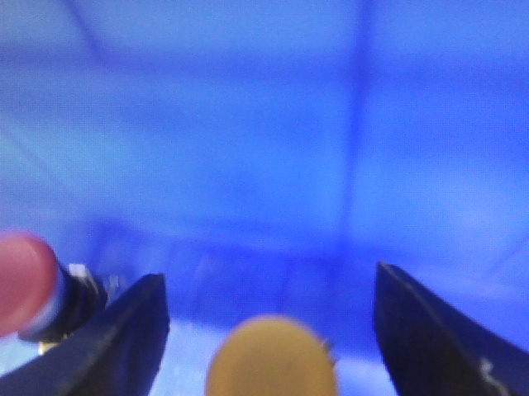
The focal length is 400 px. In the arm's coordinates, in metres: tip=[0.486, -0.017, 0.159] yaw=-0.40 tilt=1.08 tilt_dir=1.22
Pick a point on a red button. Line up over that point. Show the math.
Red button: pixel (28, 260)
Spot straight below the gripper: (274, 315)
Error right in the image ≈ -0.086 m
Error up in the image ≈ 0.024 m
Image right, in the arm's axes = (cos(yaw), sin(yaw)) = (cos(-0.40), sin(-0.40)) = (0.921, -0.389)
Image up, in the arm's axes = (-sin(yaw), cos(yaw)) = (0.389, 0.921)
Move = error right * image right + error up * image up = -0.086 * (0.921, -0.389) + 0.024 * (0.389, 0.921) = (-0.070, 0.056) m
New position = tip + move = (0.486, -0.017) + (-0.070, 0.056) = (0.416, 0.039) m
Length of the move = sqrt((-0.070)^2 + 0.056^2) = 0.090 m
Lined up before the move (within 0.02 m)? 0.090 >= 0.02, so no
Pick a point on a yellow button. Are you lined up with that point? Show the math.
Yellow button: pixel (270, 356)
Spot straight below the gripper: (274, 315)
Error right in the image ≈ -0.002 m
Error up in the image ≈ -0.013 m
Image right, in the arm's axes = (cos(yaw), sin(yaw)) = (cos(-0.40), sin(-0.40)) = (0.921, -0.389)
Image up, in the arm's axes = (-sin(yaw), cos(yaw)) = (0.389, 0.921)
Move = error right * image right + error up * image up = -0.002 * (0.921, -0.389) + (-0.013) * (0.389, 0.921) = (-0.007, -0.011) m
New position = tip + move = (0.486, -0.017) + (-0.007, -0.011) = (0.479, -0.028) m
Length of the move = sqrt((-0.007)^2 + (-0.011)^2) = 0.013 m
Lined up (within 0.02 m)? 0.013 < 0.02, so yes
